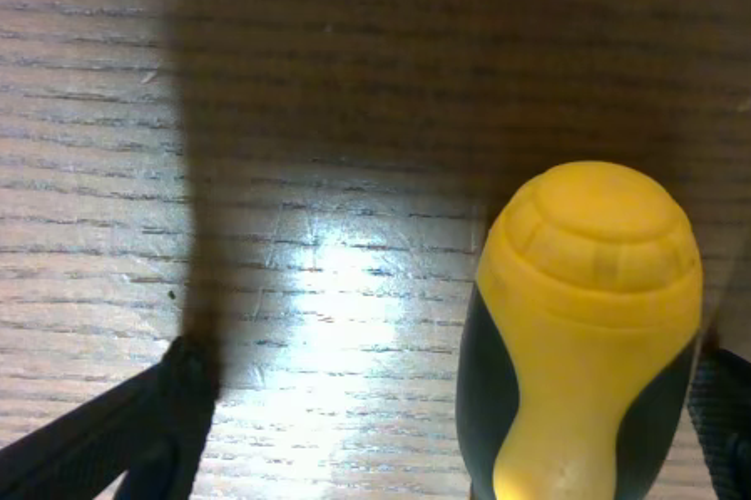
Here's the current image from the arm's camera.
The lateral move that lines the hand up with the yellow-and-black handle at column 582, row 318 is 0.6 in to the right.
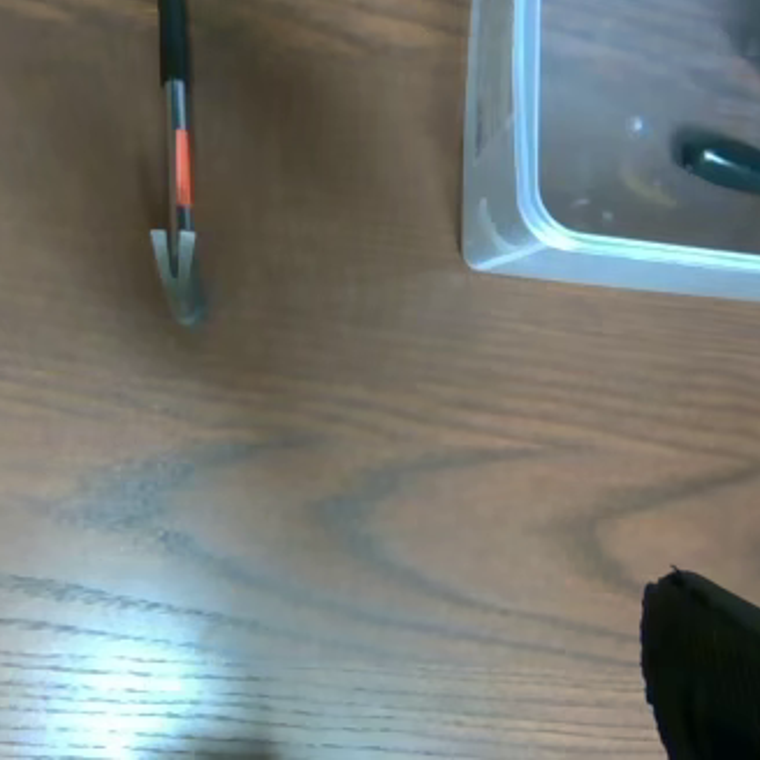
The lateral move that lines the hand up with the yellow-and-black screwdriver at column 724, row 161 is 8.4 in to the right.
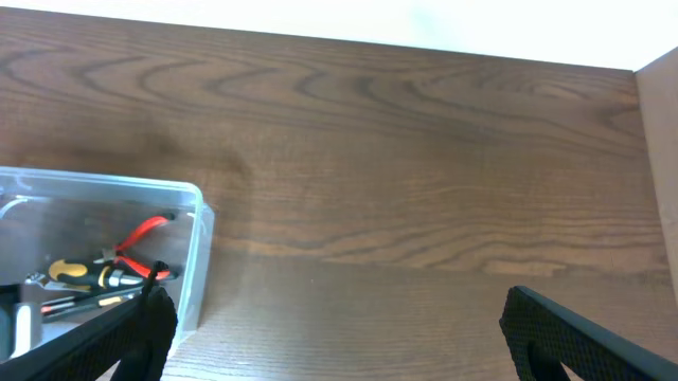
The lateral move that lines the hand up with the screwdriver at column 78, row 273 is 12.3 in to the left.
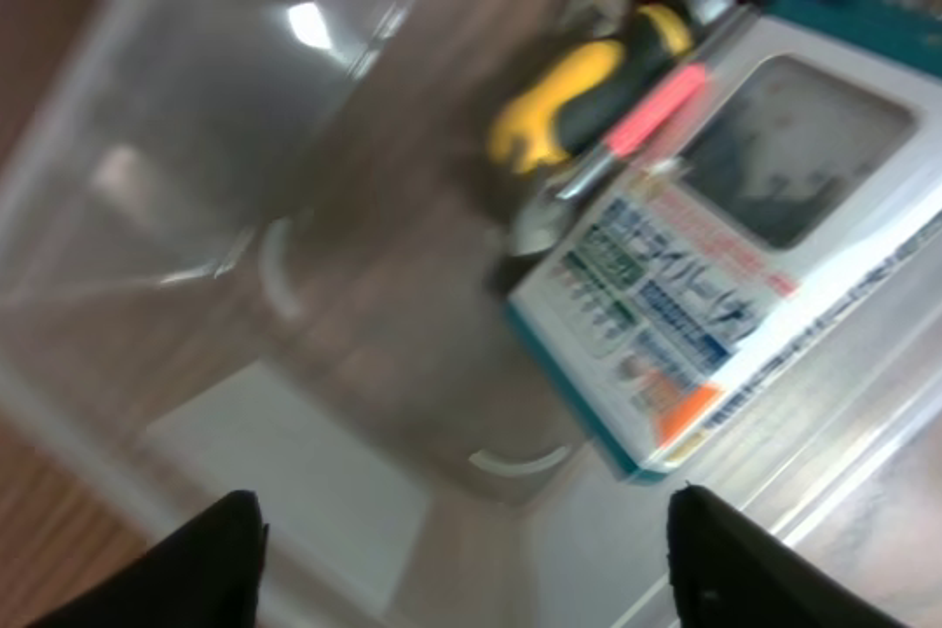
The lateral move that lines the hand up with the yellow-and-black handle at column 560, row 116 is 0.9 in to the right.
